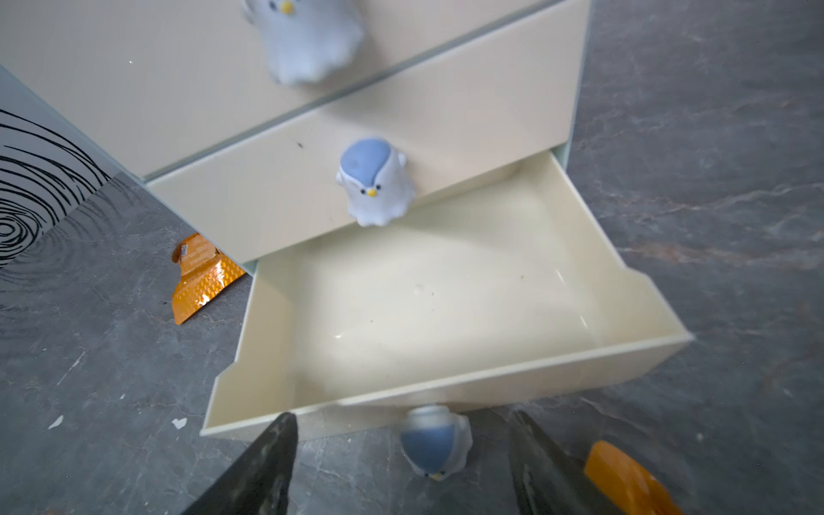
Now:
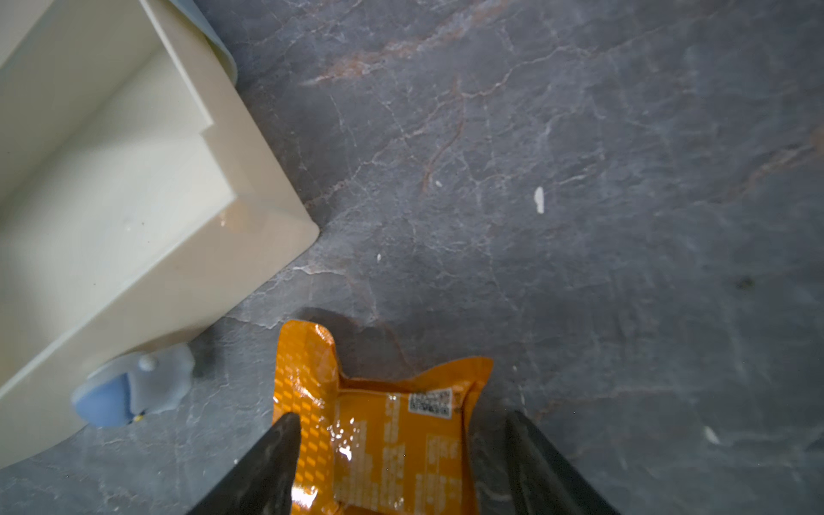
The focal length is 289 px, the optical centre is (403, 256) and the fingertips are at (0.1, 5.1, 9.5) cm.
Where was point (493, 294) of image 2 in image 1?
out of view
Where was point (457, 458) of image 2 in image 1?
out of view
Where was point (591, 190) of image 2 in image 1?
out of view
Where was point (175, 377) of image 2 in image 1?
[463, 449]
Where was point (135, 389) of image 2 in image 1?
[454, 446]
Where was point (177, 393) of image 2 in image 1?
[456, 467]
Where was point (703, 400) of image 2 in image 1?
out of view
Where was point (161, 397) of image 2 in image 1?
[456, 464]
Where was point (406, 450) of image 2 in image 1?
out of view
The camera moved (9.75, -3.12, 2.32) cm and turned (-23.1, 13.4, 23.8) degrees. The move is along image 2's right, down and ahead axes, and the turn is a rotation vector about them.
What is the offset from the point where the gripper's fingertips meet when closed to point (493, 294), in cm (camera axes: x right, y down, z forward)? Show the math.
In image 1: out of view, so can't triangulate
Estimated depth ≈ 10.3 cm
Right of the camera = (x − centre x) × depth / focal length = (493 − 403) × 10.3 / 289 = 3.2 cm
Down from the camera = (y − centre y) × depth / focal length = (294 − 256) × 10.3 / 289 = 1.4 cm
From the fingertips = (right, down, depth) − fingertips = (3.2, 1.4, 10.3) − (0.1, 5.1, 9.5) = (3.1, -3.7, 0.8) cm
Between the fingers? no
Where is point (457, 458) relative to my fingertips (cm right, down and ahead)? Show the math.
In image 1: out of view, so can't triangulate
Estimated depth ≈ 8.6 cm
Right of the camera ≈ 1.6 cm
Down from the camera ≈ 5.6 cm
From the fingertips = (right, down, depth) − fingertips = (1.6, 5.6, 8.6) − (0.1, 5.1, 9.5) = (1.5, 0.5, -0.9) cm
Between the fingers? yes
